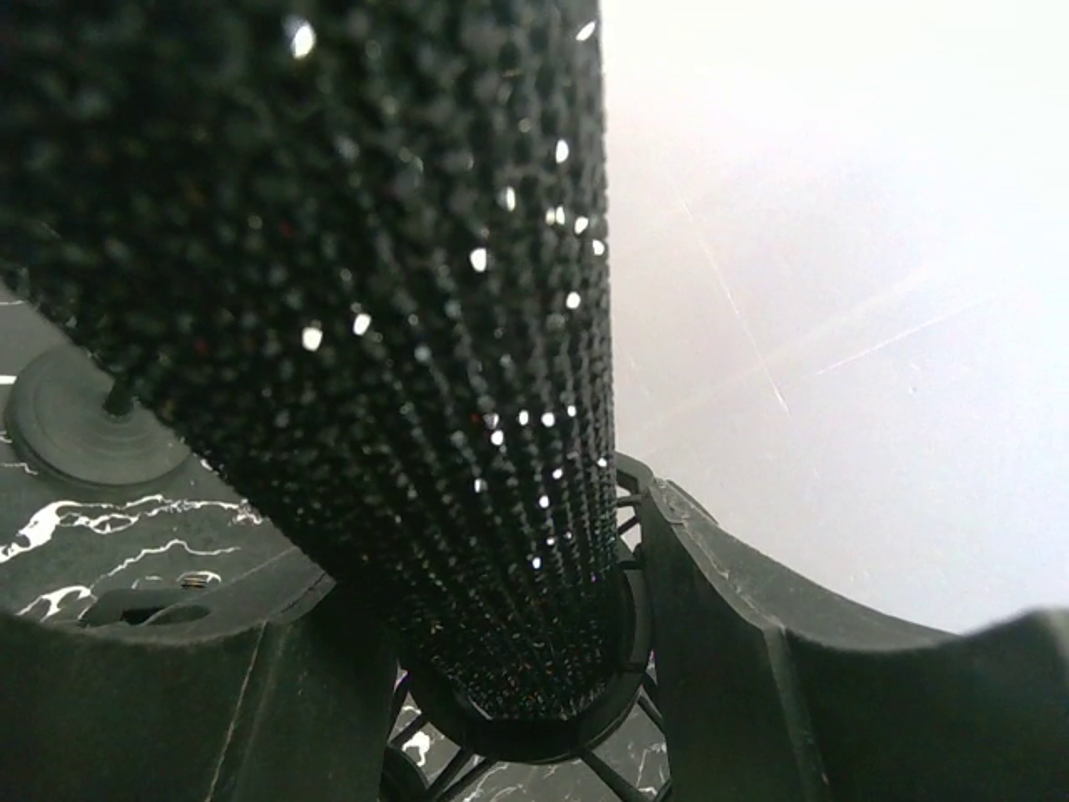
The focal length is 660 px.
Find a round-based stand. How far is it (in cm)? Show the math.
Location: (75, 426)
Edge pixels: (20, 373), (144, 488)
Size in pixels = √((144 - 20)² + (488 - 373)²) = 169 px
Real size ≈ 10.5 cm
Distance = focal length × real size / size in pixels = 660 × 10.5 / 169 = 41.0 cm
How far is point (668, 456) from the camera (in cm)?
71.3
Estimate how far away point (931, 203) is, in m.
0.538
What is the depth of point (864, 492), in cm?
58.0
